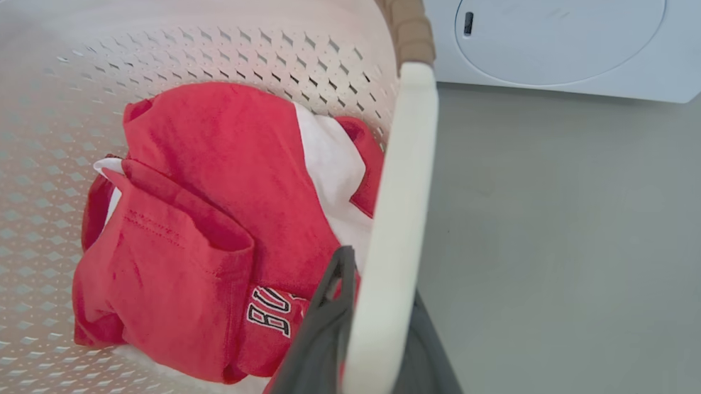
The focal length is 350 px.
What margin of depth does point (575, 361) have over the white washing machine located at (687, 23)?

approximately 3.6 cm

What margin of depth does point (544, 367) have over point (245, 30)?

approximately 3.7 cm

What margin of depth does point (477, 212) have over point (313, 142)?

approximately 4.6 cm

